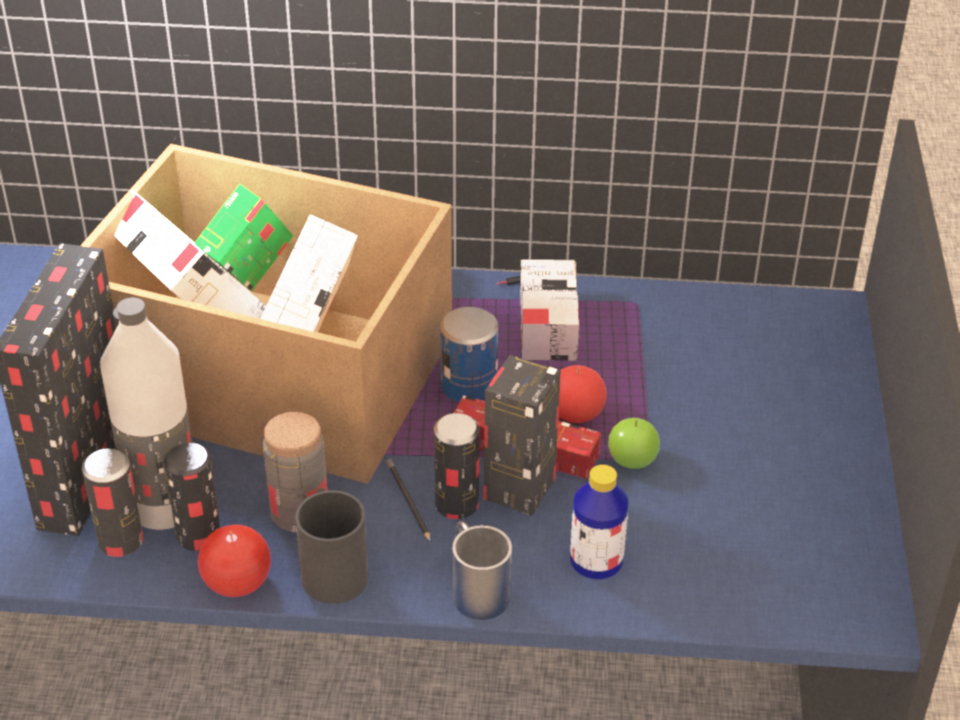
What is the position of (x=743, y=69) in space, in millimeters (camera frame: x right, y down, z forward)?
(370, -408, 2337)

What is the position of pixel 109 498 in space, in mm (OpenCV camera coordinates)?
(-422, 158, 1894)

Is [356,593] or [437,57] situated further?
[437,57]

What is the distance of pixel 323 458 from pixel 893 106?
256.9 cm

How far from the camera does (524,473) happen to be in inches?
77.86

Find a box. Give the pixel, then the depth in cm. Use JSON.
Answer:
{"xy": [311, 276], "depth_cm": 201.5}

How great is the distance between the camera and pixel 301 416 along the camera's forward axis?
1943 mm

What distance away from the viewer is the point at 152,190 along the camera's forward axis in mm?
2181

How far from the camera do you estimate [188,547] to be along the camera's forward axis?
6.449 ft

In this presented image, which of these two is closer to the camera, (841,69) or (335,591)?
(335,591)

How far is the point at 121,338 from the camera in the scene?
183.6cm

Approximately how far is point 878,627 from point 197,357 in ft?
2.83

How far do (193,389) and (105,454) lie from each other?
0.606 ft

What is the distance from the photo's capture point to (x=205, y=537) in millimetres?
1957

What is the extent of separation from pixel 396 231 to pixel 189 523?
0.49m

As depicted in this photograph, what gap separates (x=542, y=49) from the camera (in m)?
2.34

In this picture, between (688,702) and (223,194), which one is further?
(688,702)

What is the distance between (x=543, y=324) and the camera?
7.187 feet
